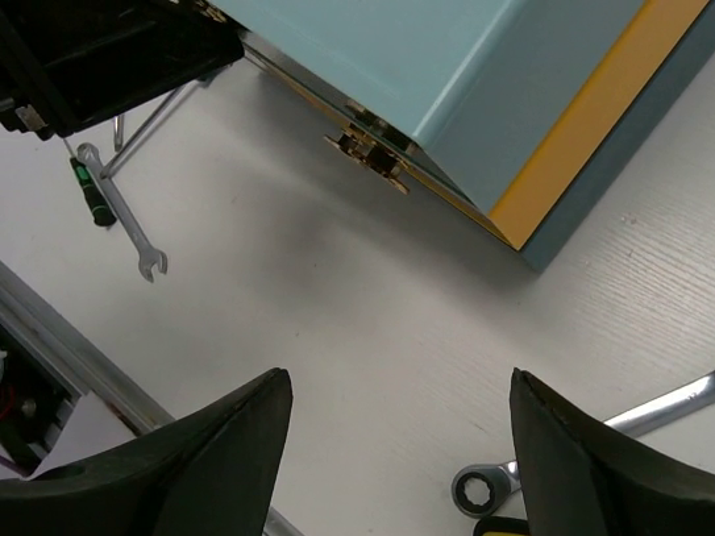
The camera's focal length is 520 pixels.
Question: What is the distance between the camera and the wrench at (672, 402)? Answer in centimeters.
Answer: Looks like 32.5 cm.

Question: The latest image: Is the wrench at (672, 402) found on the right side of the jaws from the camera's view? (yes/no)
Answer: yes

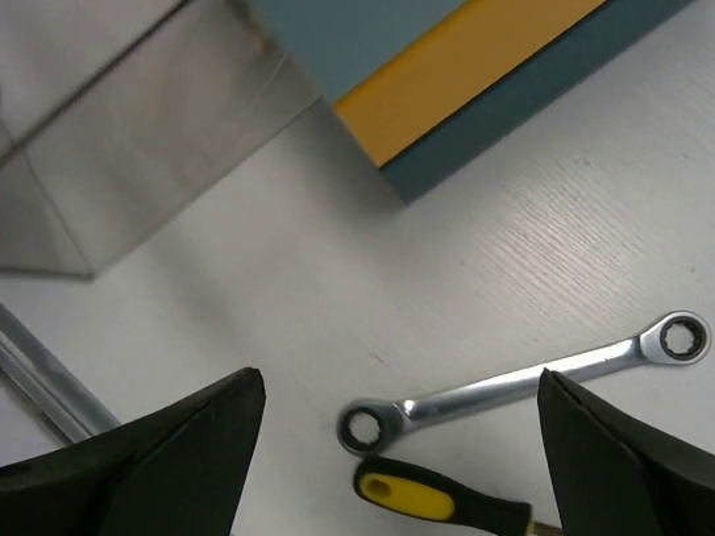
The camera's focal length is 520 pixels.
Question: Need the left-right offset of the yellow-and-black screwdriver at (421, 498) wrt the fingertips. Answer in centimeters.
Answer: About 0.6 cm to the right.

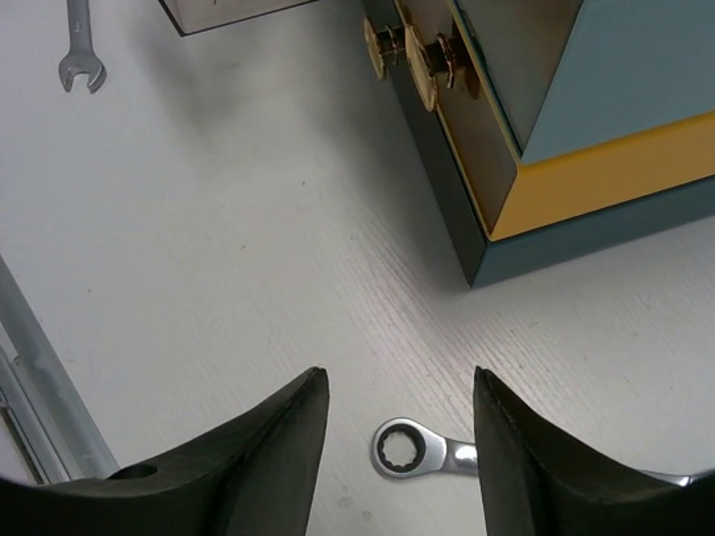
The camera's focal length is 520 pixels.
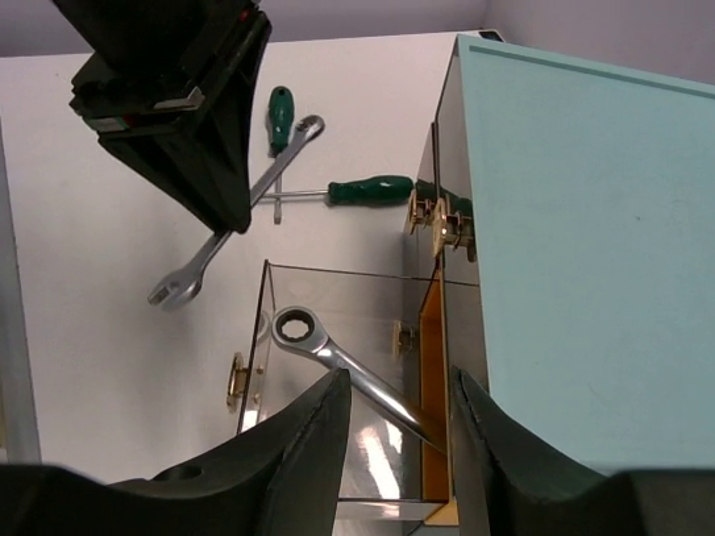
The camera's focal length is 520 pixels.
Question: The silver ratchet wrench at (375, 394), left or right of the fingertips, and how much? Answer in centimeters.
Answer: Best guess: 2.8 cm to the left.

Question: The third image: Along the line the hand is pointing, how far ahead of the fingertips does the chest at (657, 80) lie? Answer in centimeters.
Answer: Something like 8.6 cm.

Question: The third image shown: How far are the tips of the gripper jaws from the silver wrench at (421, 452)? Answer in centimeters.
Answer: It's 17.4 cm.

